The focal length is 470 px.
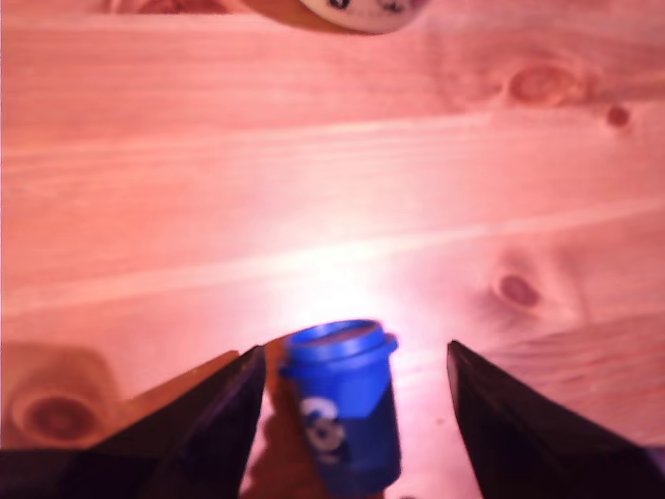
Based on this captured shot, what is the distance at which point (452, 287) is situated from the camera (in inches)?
6.88

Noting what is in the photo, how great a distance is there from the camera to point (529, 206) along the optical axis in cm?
19.2

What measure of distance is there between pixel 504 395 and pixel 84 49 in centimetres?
16.9

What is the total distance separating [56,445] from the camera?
13.3cm

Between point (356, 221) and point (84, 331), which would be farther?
point (356, 221)

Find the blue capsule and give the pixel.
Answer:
(342,405)

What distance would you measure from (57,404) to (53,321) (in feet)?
0.08

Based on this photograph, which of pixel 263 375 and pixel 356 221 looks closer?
pixel 263 375

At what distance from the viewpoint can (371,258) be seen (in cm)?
17.0

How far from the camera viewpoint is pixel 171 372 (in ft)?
0.47

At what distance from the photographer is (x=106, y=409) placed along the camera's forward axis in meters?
0.14

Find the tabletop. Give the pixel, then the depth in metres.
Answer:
[334, 187], 0.172 metres

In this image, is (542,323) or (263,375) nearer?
(263,375)

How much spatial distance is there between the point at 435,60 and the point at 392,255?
0.288 feet

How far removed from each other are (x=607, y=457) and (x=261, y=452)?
10.9cm

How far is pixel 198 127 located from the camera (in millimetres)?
165

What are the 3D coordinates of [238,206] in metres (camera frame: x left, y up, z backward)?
(0.034, 0.016, -0.162)

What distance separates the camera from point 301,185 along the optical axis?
0.17m

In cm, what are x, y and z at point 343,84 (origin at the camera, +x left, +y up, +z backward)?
(-0.3, 6.6, -18.3)
